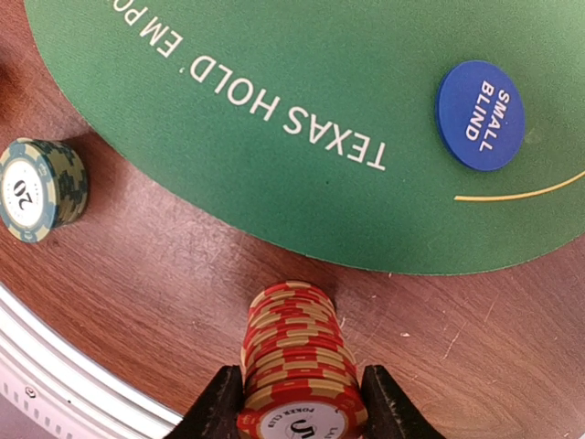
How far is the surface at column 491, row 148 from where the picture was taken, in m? About 0.115 metres
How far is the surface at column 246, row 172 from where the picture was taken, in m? About 0.117 metres
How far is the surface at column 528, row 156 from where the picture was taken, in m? About 0.119 metres
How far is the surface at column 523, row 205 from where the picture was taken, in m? About 0.125 metres
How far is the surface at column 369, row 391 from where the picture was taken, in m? About 0.076 metres
